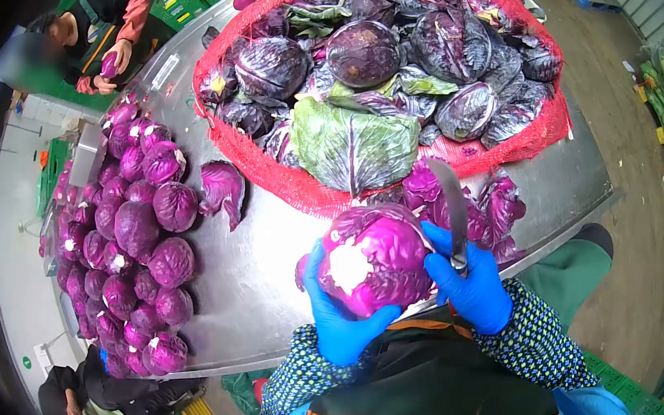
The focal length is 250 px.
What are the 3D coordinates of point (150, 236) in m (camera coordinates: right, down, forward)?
(-0.400, 0.057, 0.450)

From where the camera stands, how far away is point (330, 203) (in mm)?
441

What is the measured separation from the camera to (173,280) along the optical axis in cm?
48.5

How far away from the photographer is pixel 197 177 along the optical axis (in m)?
0.588

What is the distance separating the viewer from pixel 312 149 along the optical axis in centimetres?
37.9

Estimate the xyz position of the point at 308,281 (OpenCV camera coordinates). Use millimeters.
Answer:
(-26, 78, 258)

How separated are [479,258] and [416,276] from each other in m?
0.065

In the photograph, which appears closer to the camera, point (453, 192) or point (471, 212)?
point (453, 192)

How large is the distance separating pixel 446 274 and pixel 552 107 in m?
0.414

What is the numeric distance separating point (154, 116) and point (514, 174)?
1.050 metres

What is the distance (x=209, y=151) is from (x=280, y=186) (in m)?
0.283

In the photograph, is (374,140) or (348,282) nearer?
(348,282)

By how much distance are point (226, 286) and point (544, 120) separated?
0.747 m

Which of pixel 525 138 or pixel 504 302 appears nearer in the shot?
pixel 504 302

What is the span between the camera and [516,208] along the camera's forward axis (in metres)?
0.395

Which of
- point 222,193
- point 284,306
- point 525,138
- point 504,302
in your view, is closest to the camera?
point 504,302

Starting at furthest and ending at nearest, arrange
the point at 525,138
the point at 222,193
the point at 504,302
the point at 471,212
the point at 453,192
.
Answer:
1. the point at 222,193
2. the point at 471,212
3. the point at 525,138
4. the point at 504,302
5. the point at 453,192

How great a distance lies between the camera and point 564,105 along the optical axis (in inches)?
13.53

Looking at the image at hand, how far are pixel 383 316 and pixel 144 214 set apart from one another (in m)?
0.524

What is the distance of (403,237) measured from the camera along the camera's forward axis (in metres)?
0.220

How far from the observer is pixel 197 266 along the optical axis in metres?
0.579

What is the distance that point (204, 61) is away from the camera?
36.3cm

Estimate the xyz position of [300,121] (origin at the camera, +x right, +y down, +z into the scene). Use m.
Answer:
(-0.049, -0.131, 0.372)
